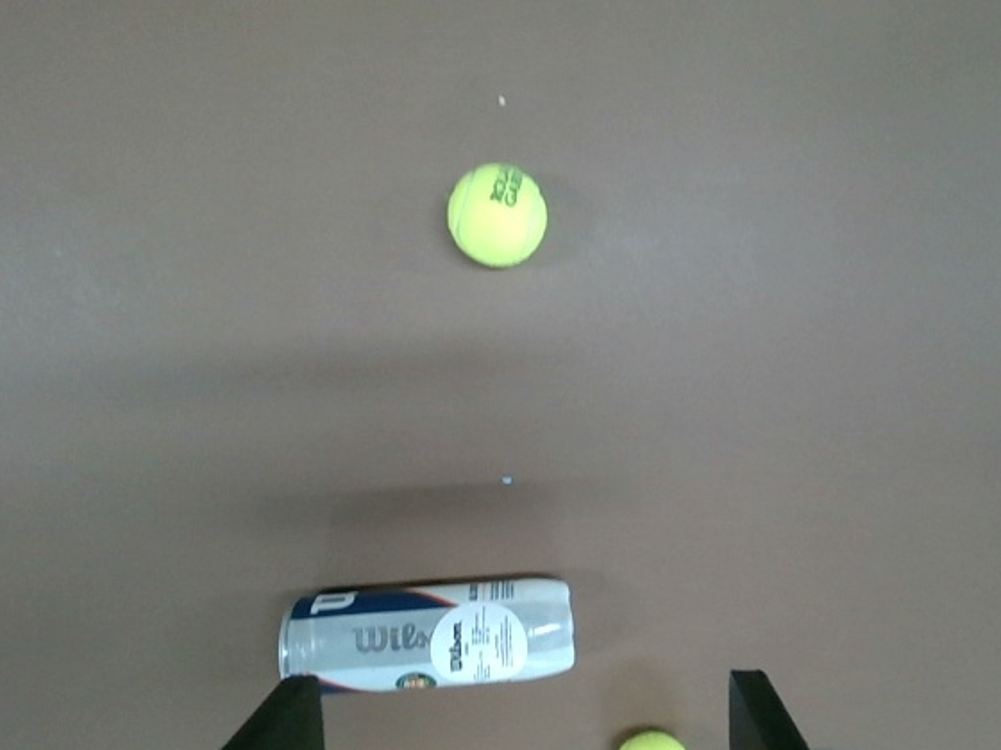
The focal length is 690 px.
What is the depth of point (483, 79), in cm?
49.5
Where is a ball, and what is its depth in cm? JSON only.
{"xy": [499, 215], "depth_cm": 45.6}
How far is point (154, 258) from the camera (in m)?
0.502
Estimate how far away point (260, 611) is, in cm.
55.5
